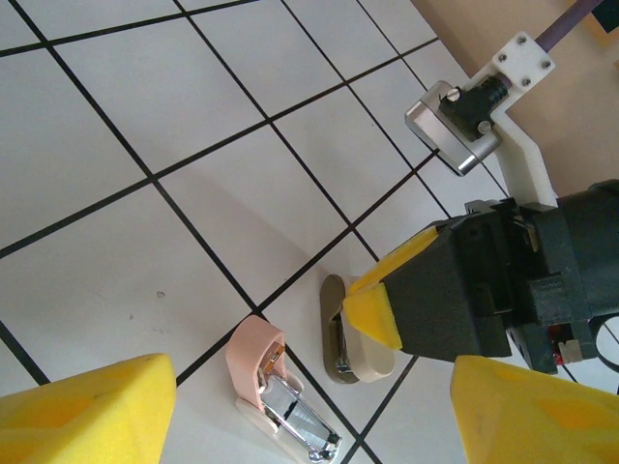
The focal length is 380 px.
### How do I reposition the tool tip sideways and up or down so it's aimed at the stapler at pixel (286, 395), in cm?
Slide 1.3 cm left and 9.0 cm down.

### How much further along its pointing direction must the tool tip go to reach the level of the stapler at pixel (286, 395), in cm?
The stapler at pixel (286, 395) is 7.1 cm ahead.

